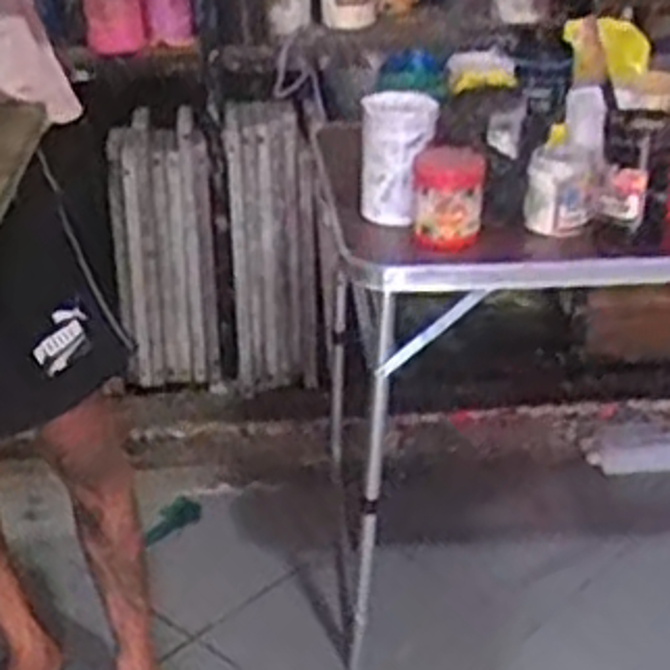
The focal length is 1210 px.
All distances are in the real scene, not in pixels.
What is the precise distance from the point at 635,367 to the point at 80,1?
124.0 cm

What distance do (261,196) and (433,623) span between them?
0.87m

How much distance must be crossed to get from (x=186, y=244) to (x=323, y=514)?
581 millimetres

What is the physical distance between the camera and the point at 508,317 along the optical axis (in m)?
2.40

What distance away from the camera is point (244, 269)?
2.33m

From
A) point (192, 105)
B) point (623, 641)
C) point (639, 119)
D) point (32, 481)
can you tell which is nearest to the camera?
point (639, 119)

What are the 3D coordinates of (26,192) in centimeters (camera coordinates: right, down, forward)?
(-34.3, -15.7, 135.1)

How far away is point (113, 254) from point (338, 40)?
1.905 ft

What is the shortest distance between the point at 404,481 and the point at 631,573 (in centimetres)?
66.7

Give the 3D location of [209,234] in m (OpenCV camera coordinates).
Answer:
(-0.240, -0.189, 2.320)

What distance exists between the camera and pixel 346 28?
2.38m

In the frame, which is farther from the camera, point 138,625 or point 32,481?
point 32,481

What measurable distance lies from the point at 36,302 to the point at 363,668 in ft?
2.73

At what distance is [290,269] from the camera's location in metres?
2.32

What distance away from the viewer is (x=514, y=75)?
177.2 centimetres

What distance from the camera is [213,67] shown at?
2.23 metres

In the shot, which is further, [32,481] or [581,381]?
[581,381]

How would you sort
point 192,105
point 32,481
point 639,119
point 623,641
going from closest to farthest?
1. point 639,119
2. point 623,641
3. point 32,481
4. point 192,105

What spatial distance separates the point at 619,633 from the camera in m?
1.80

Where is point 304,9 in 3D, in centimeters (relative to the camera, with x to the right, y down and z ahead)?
(-5.6, -57.6, 223.0)

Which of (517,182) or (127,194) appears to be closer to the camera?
(517,182)

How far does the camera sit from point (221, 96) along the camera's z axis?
2247mm

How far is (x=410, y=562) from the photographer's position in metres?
1.84
